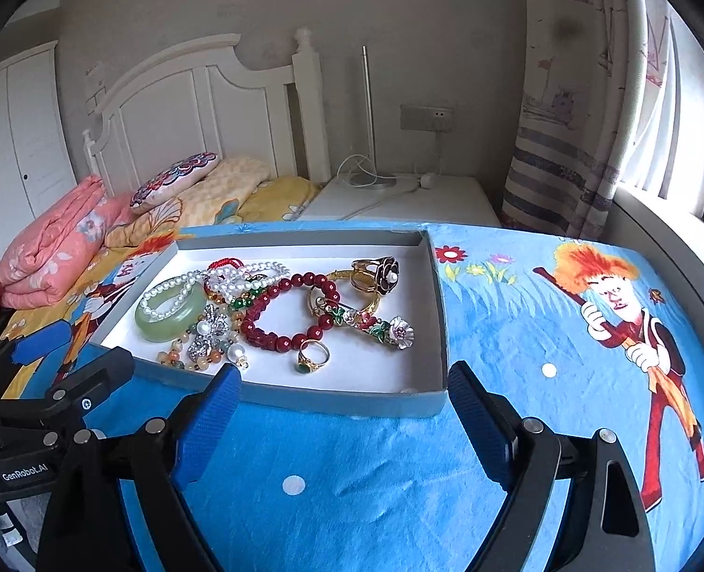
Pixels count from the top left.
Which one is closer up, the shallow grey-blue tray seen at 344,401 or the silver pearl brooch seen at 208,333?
That would be the shallow grey-blue tray.

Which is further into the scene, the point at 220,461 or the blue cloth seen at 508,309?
It's the blue cloth seen at 508,309.

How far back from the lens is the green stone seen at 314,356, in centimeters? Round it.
The camera is 20 centimeters from the green stone seen at 314,356.

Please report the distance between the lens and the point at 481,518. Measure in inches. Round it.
Roughly 4 inches.

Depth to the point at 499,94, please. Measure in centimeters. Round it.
The depth is 70 centimeters.

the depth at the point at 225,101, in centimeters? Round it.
That's 85 centimeters.

